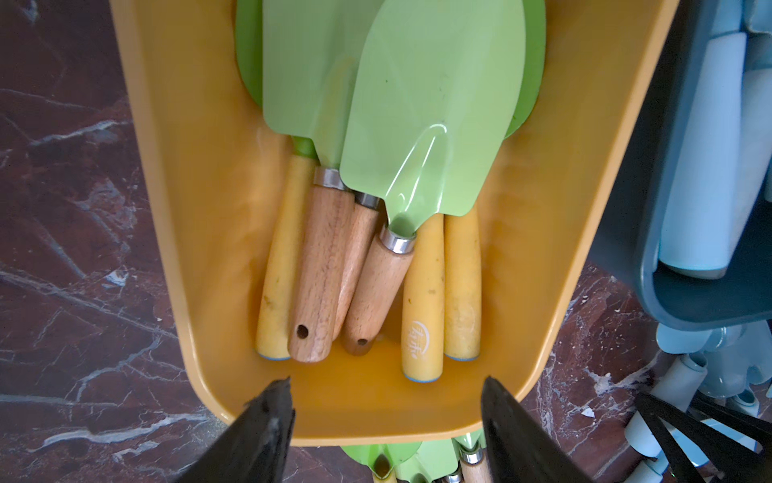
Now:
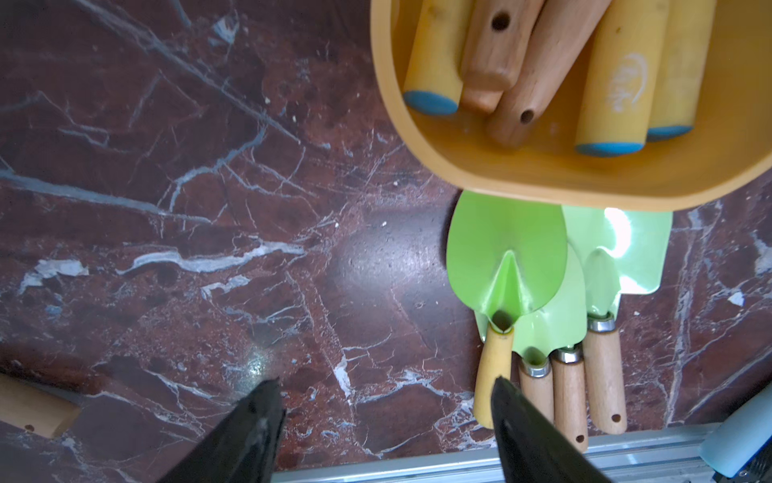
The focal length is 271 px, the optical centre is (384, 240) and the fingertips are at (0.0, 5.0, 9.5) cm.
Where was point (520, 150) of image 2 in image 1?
[367, 354]
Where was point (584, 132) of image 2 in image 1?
[402, 363]
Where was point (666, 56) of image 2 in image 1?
[450, 311]
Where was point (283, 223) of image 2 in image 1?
[185, 399]
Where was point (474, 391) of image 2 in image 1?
out of view
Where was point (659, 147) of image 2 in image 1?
[458, 369]
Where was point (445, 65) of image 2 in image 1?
[277, 336]
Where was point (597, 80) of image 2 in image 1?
[404, 327]
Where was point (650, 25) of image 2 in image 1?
[426, 303]
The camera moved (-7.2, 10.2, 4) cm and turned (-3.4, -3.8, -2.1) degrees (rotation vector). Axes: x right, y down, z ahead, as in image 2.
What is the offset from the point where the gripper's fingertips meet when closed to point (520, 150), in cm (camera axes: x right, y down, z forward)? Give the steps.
In image 1: (367, 354)
Lens distortion: small, but non-square pixels can throw off triangulation
Depth by eye ≈ 14.0 cm
Right of the camera ≈ 7.0 cm
Down from the camera ≈ -4.3 cm
From the fingertips = (right, down, depth) − fingertips = (7.0, -4.3, 14.0) − (0.0, 5.0, 9.5) = (7.0, -9.3, 4.5) cm
If I closed now, would that point be between the fingertips? no
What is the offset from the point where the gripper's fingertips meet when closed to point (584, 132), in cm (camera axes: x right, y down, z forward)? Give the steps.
In image 1: (402, 363)
Lens distortion: small, but non-square pixels can throw off triangulation
Depth by eye ≈ 12.2 cm
Right of the camera ≈ 9.0 cm
Down from the camera ≈ -4.5 cm
From the fingertips = (right, down, depth) − fingertips = (9.0, -4.5, 12.2) − (0.0, 5.0, 9.5) = (9.0, -9.5, 2.7) cm
If I closed now, would that point be between the fingertips? no
